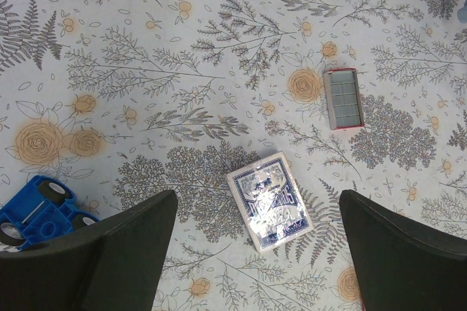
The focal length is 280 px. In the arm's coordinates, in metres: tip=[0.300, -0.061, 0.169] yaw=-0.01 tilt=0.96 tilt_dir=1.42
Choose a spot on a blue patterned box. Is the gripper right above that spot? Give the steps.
Blue patterned box: at (270, 201)
Where the gripper would land: (233, 185)
Error right in the picture ≈ 0.038 m
Error up in the picture ≈ -0.017 m
Picture right, in the arm's axes = (cos(yaw), sin(yaw)) = (cos(-0.01), sin(-0.01)) = (1.000, -0.010)
Picture up, in the arm's axes = (-sin(yaw), cos(yaw)) = (0.010, 1.000)
Move = error right × picture right + error up × picture up = 0.038 × (1.000, -0.010) + (-0.017) × (0.010, 1.000) = (0.038, -0.017) m
New position = tip + move = (0.300, -0.061) + (0.038, -0.017) = (0.338, -0.078) m
Distance to move = √(0.038² + (-0.017)²) = 0.042 m
Lined up (within 0.02 m)? 0.042 ≥ 0.02, so no
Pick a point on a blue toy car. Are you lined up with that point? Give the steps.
Blue toy car: at (37, 211)
Where the gripper would land: (233, 185)
Error right in the picture ≈ -0.176 m
Error up in the picture ≈ -0.023 m
Picture right, in the arm's axes = (cos(yaw), sin(yaw)) = (cos(-0.01), sin(-0.01)) = (1.000, -0.010)
Picture up, in the arm's axes = (-sin(yaw), cos(yaw)) = (0.010, 1.000)
Move = error right × picture right + error up × picture up = -0.176 × (1.000, -0.010) + (-0.023) × (0.010, 1.000) = (-0.176, -0.021) m
New position = tip + move = (0.300, -0.061) + (-0.176, -0.021) = (0.124, -0.082) m
Distance to move = √((-0.176)² + (-0.021)²) = 0.177 m
Lined up (within 0.02 m)? 0.177 ≥ 0.02, so no
